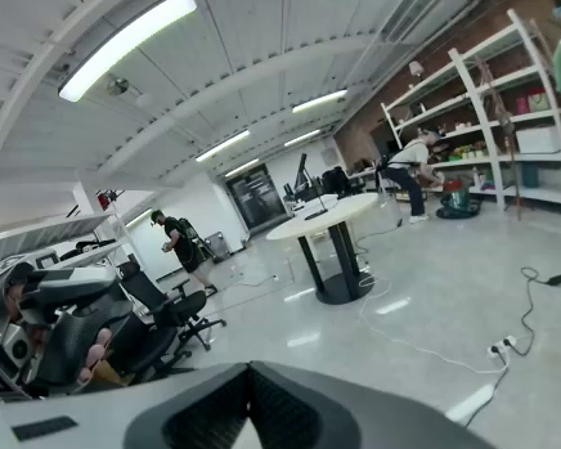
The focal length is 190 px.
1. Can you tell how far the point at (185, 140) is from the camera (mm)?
3606mm
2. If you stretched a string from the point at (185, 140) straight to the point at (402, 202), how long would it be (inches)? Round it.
177in
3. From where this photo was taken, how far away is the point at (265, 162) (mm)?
5910mm
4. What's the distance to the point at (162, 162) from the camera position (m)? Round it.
3.88m
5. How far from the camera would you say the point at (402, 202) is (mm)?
3820mm
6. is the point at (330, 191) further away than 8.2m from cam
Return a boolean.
false
